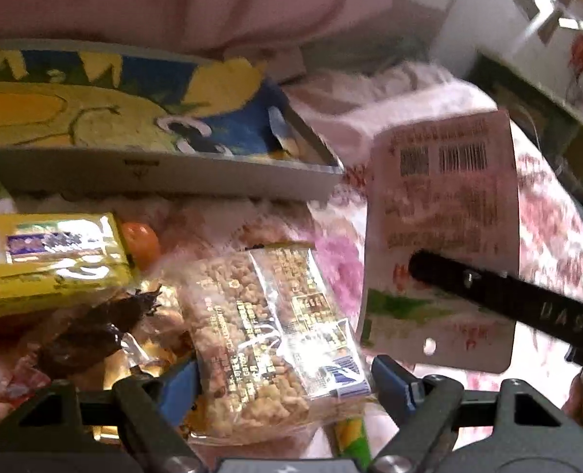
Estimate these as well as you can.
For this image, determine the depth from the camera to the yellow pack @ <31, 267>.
0.133 m.
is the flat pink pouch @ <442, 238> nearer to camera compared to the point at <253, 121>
Yes.
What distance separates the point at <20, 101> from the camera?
0.253 m.
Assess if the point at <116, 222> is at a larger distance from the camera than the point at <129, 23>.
No.
